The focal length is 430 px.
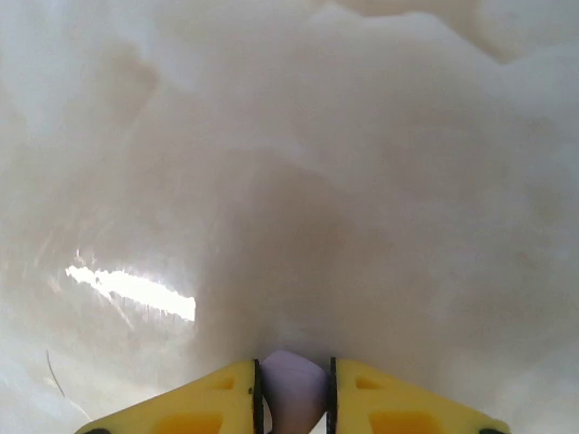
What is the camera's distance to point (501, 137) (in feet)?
0.259

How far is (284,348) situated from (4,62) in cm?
8.0

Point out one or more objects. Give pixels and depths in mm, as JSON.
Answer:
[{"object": "lilac earbud", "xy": [293, 397], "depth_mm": 87}]

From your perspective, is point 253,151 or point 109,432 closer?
point 109,432

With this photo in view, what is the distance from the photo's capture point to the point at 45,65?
8.2 centimetres

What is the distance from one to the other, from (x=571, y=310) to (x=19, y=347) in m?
0.121

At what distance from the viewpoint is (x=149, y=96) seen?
0.268 ft

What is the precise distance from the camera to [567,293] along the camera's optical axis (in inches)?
3.36

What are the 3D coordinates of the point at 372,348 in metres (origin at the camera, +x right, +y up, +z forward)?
(0.018, -0.028, 0.091)

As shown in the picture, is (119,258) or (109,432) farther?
(119,258)

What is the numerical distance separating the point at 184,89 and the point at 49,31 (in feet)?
0.090

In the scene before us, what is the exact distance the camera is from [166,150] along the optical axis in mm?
84

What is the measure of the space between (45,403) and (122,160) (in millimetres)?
63

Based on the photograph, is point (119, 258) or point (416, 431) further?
point (119, 258)

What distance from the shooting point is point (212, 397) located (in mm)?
73

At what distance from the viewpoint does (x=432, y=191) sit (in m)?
0.082

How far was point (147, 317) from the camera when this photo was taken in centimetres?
9.3

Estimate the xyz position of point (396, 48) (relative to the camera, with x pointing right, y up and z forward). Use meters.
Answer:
(0.019, 0.031, 0.077)
